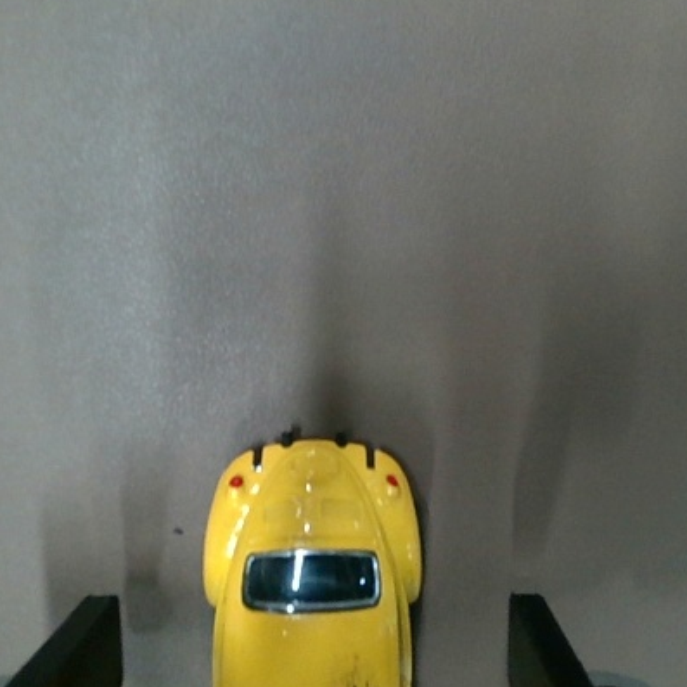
What distance lies between the car @ 310,601 and the tips of the gripper?
[A] 46 mm
[B] 29 mm
[A] 46 mm

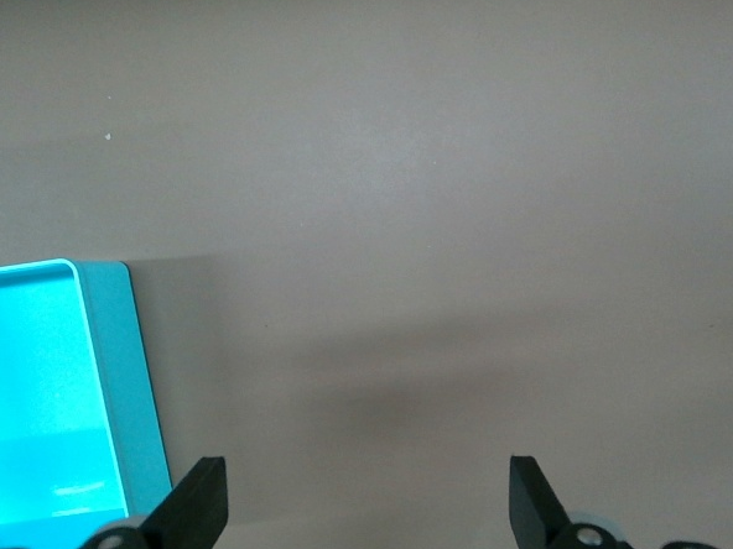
What distance lies between the teal tray @ 118,354 and the tips of the gripper?
[A] 282 mm
[B] 442 mm
[B] 442 mm

